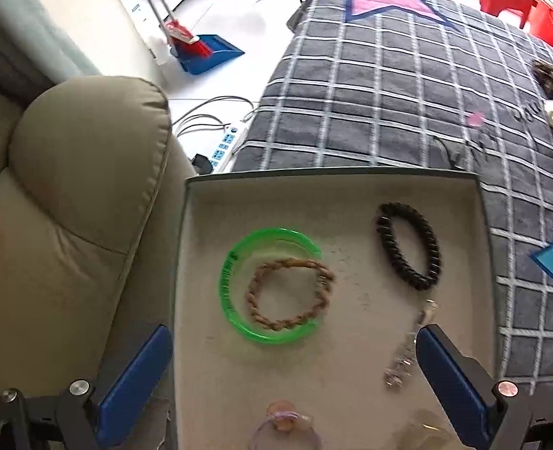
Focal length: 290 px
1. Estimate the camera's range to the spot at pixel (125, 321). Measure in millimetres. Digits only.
450
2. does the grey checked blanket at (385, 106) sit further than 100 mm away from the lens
Yes
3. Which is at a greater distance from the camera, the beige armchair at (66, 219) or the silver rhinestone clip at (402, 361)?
beige armchair
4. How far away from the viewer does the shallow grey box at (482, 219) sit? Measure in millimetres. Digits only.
165
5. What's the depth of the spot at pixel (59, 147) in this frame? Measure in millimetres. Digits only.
357
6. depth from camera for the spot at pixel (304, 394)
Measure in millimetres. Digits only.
171
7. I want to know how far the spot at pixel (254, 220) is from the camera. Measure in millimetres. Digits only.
211
